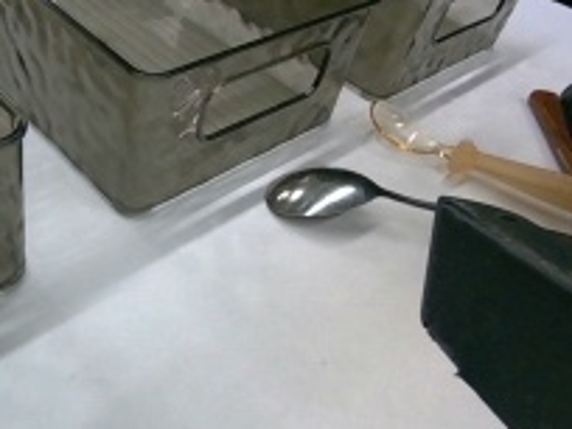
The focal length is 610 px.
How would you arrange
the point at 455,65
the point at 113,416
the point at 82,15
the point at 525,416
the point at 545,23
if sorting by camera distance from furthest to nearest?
the point at 545,23
the point at 455,65
the point at 82,15
the point at 113,416
the point at 525,416

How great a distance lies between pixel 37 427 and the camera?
19.2 centimetres

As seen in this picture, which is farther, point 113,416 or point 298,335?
point 298,335

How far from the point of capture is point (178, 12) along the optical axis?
1.331 feet

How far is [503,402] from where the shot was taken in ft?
0.303

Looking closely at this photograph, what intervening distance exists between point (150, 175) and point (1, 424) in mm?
115

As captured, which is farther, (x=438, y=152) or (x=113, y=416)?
(x=438, y=152)

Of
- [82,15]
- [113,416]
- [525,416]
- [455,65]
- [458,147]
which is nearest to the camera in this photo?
[525,416]

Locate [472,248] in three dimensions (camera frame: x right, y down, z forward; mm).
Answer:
(26, 5, 96)

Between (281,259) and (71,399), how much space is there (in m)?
0.111

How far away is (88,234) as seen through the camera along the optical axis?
256 mm

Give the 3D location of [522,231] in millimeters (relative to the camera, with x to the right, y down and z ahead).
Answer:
(32, 2, 94)

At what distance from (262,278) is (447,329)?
0.542ft

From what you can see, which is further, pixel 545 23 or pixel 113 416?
pixel 545 23

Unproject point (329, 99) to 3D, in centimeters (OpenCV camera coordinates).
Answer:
(2.2, -6.3, 34.0)

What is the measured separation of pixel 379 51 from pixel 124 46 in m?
0.153

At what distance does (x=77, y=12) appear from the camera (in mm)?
378

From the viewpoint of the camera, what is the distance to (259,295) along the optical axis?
0.258m

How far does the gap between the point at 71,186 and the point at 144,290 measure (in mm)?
68

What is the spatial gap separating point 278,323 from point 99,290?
7.3cm

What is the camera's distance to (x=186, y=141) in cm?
25.8

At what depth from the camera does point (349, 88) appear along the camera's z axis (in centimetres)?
39.2

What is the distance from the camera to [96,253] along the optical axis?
249mm
